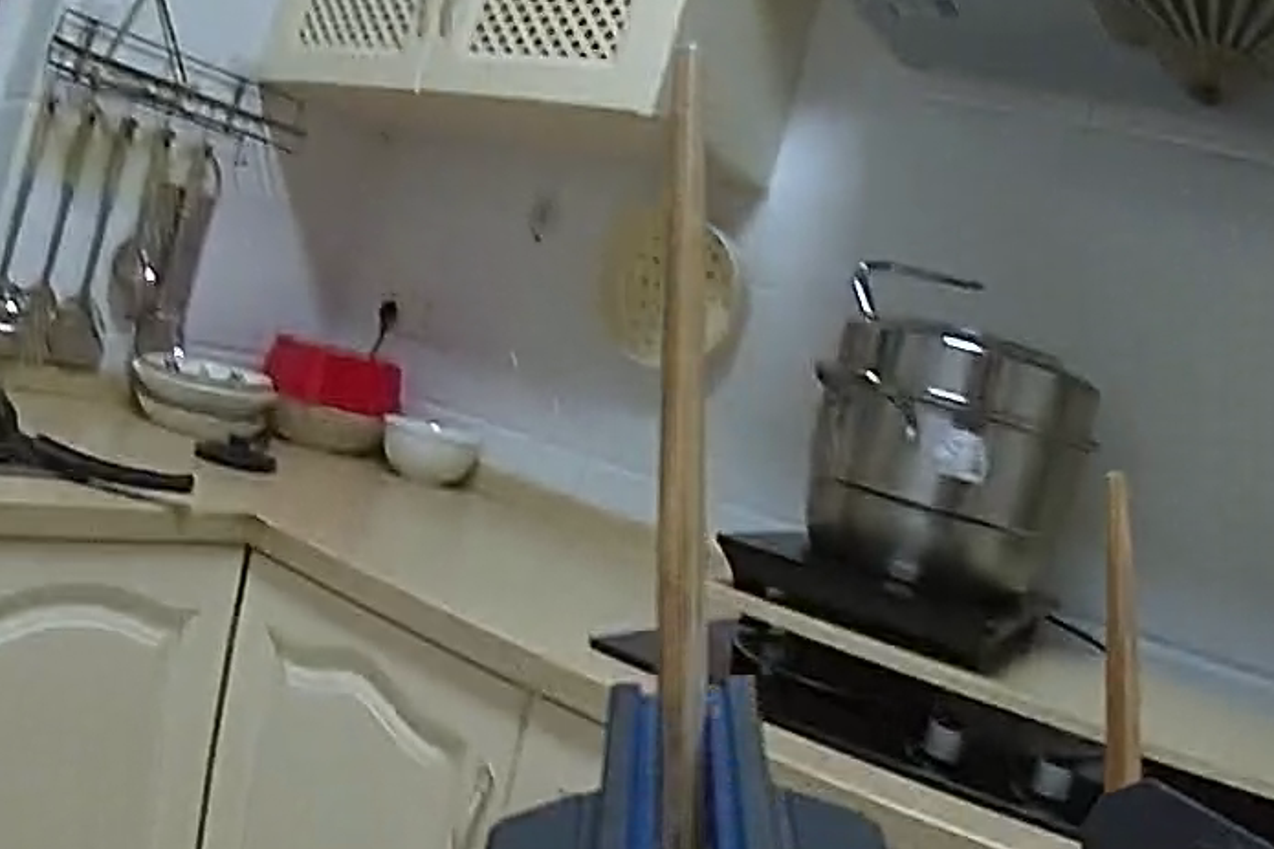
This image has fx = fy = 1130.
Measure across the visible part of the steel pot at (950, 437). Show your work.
Actual span ≈ 27.0 cm
Edge pixels: (823, 394), (1080, 480)
Span in the image = √((1080 − 823)² + (480 − 394)²) = 271 px
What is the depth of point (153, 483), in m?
1.060
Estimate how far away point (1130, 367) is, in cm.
129.5
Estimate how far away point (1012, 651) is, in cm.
106.2
